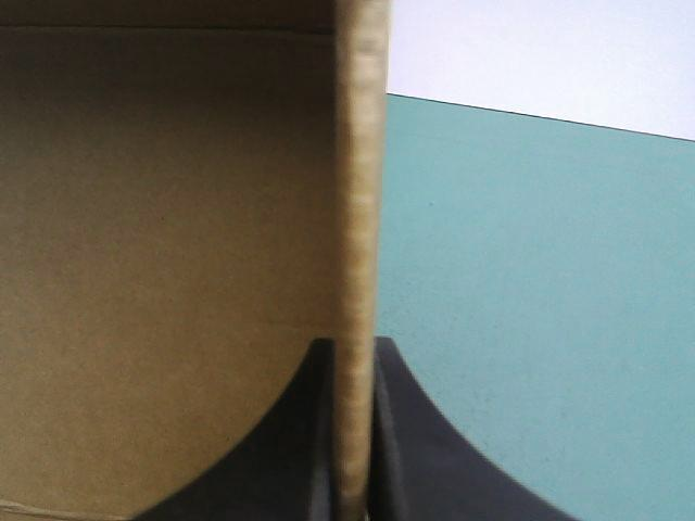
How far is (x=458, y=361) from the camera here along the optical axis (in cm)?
47.1

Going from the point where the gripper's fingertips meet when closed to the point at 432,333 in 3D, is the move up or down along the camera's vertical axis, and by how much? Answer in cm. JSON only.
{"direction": "down", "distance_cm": 5.7}

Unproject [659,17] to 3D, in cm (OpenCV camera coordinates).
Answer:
(33.5, -23.2, 57.7)

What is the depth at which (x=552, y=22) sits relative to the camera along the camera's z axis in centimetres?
59.8

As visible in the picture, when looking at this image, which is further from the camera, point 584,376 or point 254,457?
point 584,376

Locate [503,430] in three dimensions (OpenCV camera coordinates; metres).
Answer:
(0.129, 0.160, 0.442)

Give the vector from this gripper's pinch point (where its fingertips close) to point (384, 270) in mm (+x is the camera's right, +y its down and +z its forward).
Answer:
(36, 2, 396)

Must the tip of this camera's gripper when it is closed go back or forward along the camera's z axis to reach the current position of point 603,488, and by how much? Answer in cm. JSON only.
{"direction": "forward", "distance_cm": 29.6}

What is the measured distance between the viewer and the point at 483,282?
19.96 inches

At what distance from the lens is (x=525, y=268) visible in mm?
513

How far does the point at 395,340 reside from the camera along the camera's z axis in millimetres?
483

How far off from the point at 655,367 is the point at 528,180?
0.690 feet

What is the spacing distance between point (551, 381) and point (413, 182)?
233 millimetres

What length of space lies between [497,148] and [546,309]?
0.188 metres

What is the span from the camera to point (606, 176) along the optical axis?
22.09 inches

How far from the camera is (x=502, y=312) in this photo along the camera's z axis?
0.492 metres

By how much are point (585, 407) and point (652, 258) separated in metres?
0.165

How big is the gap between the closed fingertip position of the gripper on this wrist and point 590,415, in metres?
0.397

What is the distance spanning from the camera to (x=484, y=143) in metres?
0.588

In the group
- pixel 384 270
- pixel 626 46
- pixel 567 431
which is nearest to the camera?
pixel 567 431

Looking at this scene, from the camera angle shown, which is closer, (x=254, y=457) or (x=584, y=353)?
(x=254, y=457)

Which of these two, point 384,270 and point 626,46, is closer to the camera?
point 384,270

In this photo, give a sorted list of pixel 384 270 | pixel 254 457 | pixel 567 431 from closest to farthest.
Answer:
pixel 254 457 → pixel 567 431 → pixel 384 270

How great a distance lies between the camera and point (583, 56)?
598 millimetres

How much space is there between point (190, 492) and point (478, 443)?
41.7 centimetres

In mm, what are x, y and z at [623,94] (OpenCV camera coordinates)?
(306, -155, 597)

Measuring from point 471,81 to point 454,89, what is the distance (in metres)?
0.021
